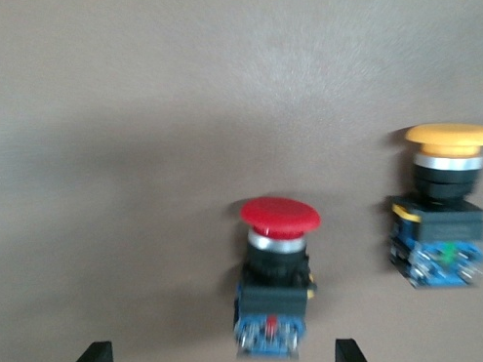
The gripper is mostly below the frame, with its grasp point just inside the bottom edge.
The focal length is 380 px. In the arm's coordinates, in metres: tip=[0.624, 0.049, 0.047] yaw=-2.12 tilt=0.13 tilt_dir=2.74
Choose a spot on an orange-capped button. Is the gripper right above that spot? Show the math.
Orange-capped button: at (442, 208)
Where the gripper would land: (227, 294)
Gap right in the image ≈ 0.104 m
Gap up in the image ≈ 0.054 m
Image right, in the arm's axes = (cos(yaw), sin(yaw)) = (cos(-2.12), sin(-2.12)) = (-0.522, -0.853)
Image up, in the arm's axes = (-sin(yaw), cos(yaw)) = (0.853, -0.522)
Move = gap right × image right + gap up × image up = 0.104 × (-0.522, -0.853) + 0.054 × (0.853, -0.522) = (-0.008, -0.117) m
New position = tip + move = (0.624, 0.049) + (-0.008, -0.117) = (0.616, -0.068) m
Length of the move = √((-0.008)² + (-0.117)²) = 0.117 m
Lined up (within 0.02 m)? 0.117 ≥ 0.02, so no
